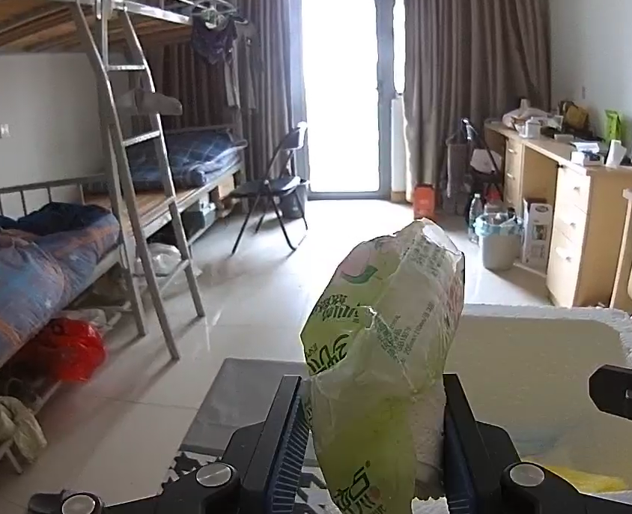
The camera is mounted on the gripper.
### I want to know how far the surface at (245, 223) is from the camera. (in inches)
122.4 inches

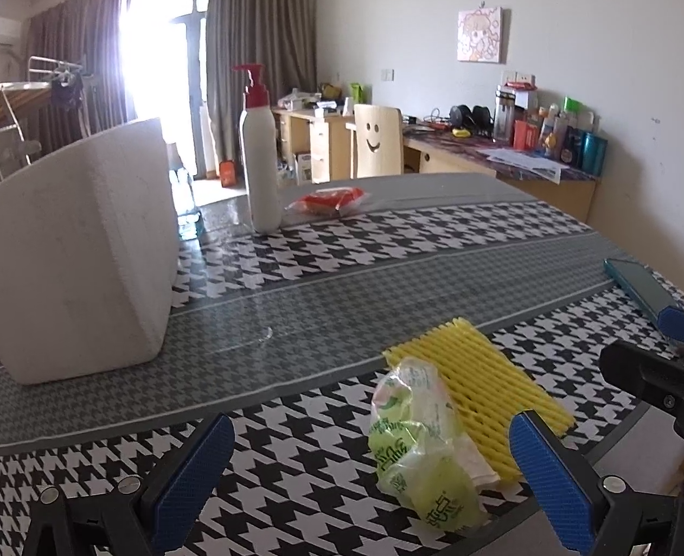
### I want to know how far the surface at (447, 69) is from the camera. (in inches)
58.0 inches

